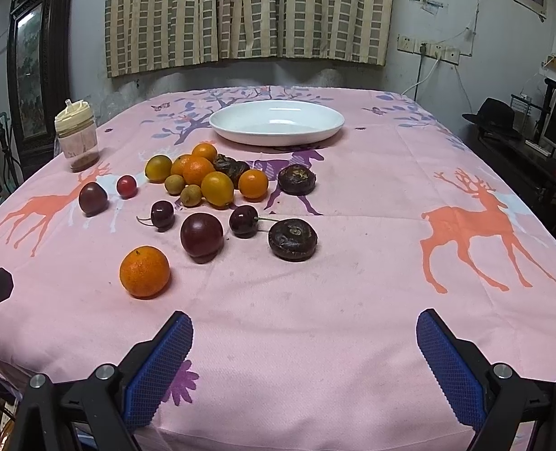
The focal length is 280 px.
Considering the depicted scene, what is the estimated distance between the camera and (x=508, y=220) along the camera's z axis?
27.3 cm

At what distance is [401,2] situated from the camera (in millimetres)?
918

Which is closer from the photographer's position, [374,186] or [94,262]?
[94,262]

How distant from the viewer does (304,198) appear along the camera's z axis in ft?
1.074

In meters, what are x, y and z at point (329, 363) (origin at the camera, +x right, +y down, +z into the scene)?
(0.030, 0.085, 0.155)

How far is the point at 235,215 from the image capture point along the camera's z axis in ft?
0.873

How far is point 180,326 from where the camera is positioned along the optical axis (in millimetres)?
98

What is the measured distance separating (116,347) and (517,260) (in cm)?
38.2

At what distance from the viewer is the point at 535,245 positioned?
0.763 ft

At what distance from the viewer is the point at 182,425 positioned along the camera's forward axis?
0.409 feet

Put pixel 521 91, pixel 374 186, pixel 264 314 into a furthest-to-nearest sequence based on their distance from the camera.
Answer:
pixel 521 91 > pixel 374 186 > pixel 264 314

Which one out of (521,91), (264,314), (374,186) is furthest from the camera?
(521,91)

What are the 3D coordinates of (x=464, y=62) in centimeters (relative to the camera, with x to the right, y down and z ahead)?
(93.0, -86.0, 101.5)

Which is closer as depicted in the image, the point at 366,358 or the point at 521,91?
the point at 366,358

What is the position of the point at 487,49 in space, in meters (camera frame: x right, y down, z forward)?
(1.055, -0.946, 0.926)

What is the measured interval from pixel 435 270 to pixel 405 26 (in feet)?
4.416

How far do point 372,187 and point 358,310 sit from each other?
0.195m

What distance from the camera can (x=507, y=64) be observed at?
36.46 inches

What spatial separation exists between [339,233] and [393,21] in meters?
1.311

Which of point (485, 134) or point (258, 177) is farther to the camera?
point (485, 134)

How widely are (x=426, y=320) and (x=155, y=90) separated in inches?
63.52

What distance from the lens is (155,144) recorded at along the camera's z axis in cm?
49.2

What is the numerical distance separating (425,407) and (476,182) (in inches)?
13.96
